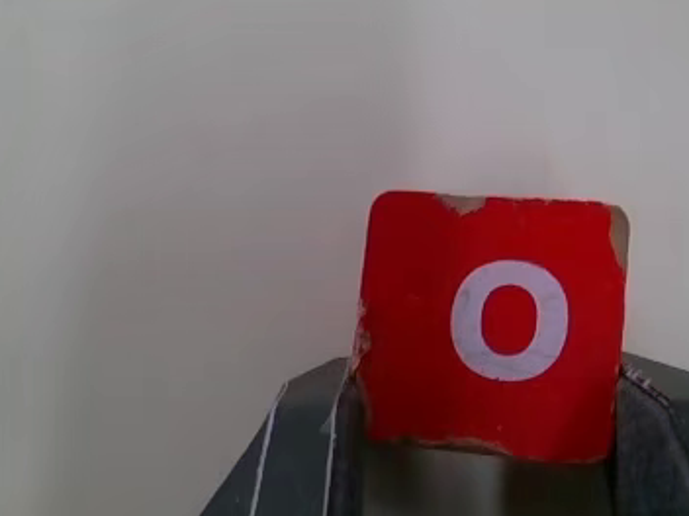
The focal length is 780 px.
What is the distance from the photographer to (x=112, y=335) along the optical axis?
0.364 feet

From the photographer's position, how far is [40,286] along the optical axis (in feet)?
0.38

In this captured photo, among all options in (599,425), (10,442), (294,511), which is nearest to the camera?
(294,511)

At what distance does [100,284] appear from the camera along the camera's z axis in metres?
0.11

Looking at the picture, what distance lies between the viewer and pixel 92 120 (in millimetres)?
124

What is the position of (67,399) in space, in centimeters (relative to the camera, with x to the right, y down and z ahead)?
(-3.9, 2.0, 10.8)

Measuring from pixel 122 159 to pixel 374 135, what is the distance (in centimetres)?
3.9

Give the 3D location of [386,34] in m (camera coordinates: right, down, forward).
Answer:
(0.007, -0.035, 0.125)

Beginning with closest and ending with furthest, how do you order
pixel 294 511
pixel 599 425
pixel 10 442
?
pixel 294 511 → pixel 599 425 → pixel 10 442

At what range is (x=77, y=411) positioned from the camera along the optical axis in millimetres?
107

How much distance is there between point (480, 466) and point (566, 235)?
0.104 feet

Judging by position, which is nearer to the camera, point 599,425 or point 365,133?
point 599,425

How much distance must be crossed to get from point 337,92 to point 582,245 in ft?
0.16

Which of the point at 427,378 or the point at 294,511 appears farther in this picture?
the point at 427,378

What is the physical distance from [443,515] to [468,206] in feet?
0.13

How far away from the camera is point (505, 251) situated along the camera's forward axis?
0.09 metres

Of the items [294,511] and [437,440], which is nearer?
[294,511]

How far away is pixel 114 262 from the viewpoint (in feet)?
0.38

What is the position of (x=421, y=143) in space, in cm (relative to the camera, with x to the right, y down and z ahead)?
(1.2, -1.7, 11.8)

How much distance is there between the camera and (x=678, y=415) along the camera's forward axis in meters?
0.07

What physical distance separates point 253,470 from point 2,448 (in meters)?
0.05

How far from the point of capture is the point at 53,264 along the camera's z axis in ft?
0.38
